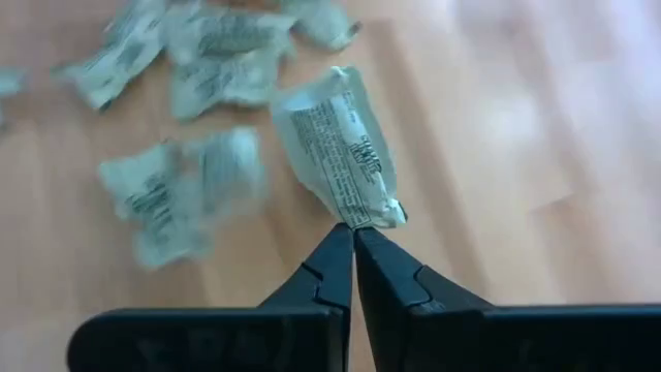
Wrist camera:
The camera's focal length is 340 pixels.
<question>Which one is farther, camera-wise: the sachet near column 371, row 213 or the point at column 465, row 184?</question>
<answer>The point at column 465, row 184.</answer>
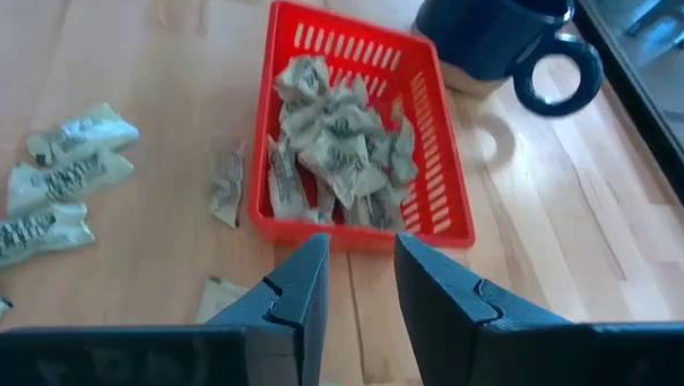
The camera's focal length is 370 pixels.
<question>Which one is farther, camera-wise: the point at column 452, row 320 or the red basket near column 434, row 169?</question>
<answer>The red basket near column 434, row 169.</answer>
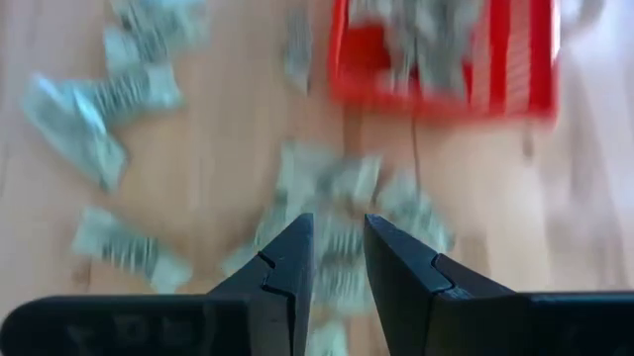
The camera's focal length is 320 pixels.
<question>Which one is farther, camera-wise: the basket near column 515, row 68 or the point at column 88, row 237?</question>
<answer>The basket near column 515, row 68.</answer>
